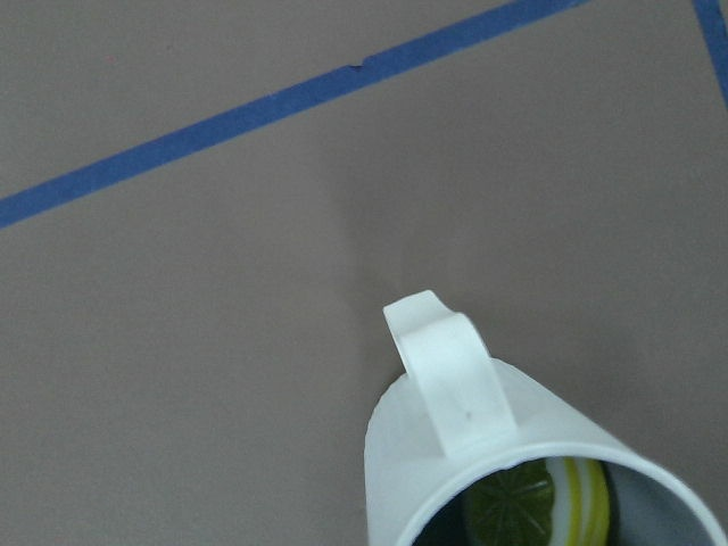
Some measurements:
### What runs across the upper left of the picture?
It is a strip of blue tape stuck to the surface.

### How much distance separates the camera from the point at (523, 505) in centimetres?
approx. 16.8cm

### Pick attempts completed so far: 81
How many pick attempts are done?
81 pick attempts

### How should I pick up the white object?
Grip it by its handle or rim and keep it steady so what's inside doesn't fall out.

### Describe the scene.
A white cup with a handle is at the bottom right, with a dark green, white and yellow object inside it. It is over a plain grey-brown surface marked with strips of blue tape.

